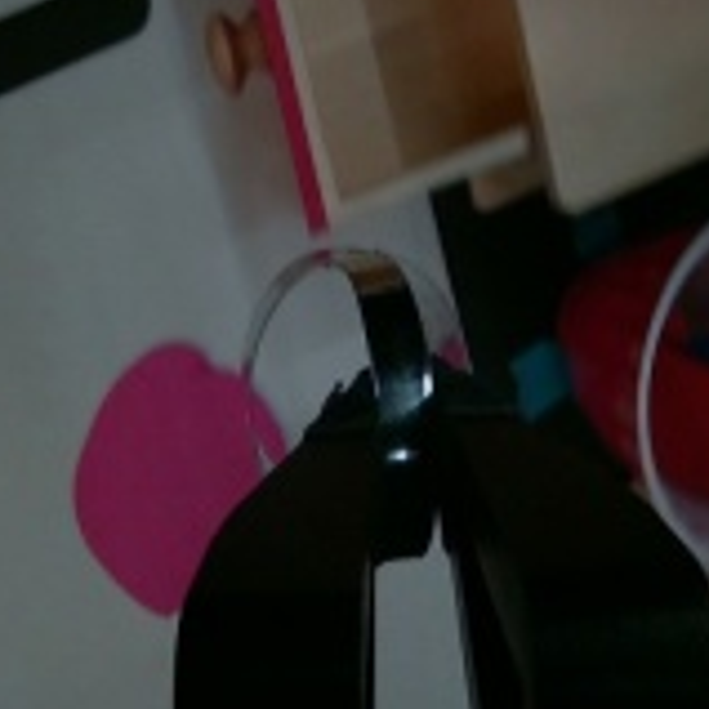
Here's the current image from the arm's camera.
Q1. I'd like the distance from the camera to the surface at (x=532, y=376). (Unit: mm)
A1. 338 millimeters

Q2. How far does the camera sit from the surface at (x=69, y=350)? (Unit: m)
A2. 0.312 meters

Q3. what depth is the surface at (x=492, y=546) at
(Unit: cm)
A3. 8.5 centimeters

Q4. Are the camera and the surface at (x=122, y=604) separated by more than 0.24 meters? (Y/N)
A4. Y

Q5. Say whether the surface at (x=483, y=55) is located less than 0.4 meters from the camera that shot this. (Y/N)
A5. Y

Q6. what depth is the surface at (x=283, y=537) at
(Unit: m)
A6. 0.084 meters

